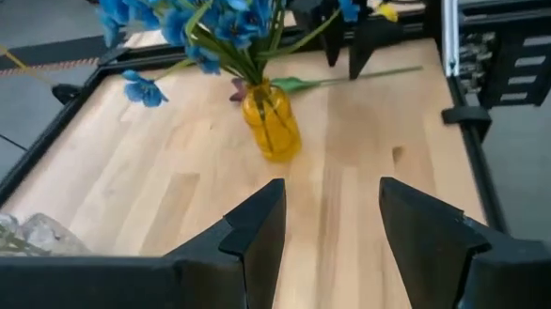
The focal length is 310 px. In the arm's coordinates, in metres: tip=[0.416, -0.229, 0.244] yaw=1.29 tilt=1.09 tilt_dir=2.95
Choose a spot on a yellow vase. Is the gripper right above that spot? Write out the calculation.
Yellow vase: at (270, 126)
Going straight down, the gripper lands: below the picture
Offset right in the picture ~ -0.081 m
Offset up in the picture ~ 0.217 m
Picture right, in the arm's axes = (cos(yaw), sin(yaw)) = (cos(1.29), sin(1.29)) = (0.277, 0.961)
Picture up, in the arm's axes = (-sin(yaw), cos(yaw)) = (-0.961, 0.277)
Move = offset right * picture right + offset up * picture up = -0.081 * (0.277, 0.961) + 0.217 * (-0.961, 0.277) = (-0.231, -0.018) m
New position = tip + move = (0.416, -0.229) + (-0.231, -0.018) = (0.185, -0.247) m
Length of the move = sqrt((-0.231)**2 + (-0.018)**2) = 0.232 m
Lined up (within 0.02 m)? 0.232 >= 0.02, so no
